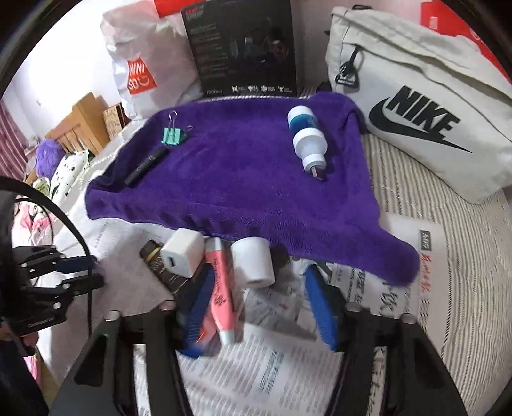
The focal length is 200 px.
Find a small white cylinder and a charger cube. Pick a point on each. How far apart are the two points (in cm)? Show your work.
Small white cylinder: at (253, 262), depth ≈ 13.0 cm
Charger cube: at (183, 256), depth ≈ 13.4 cm
Difference in the image plane ≈ 5.1 cm
Depth difference = 13.4 - 13.0 = 0.4 cm
Straight-line distance = √(difference in the image plane² + depth difference²) = √(5.1² + 0.4²) = 5.1 cm
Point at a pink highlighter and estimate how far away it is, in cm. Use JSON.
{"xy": [221, 288], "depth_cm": 13.8}
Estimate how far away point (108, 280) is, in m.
0.159
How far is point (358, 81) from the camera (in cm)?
18.7
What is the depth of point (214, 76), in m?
0.327
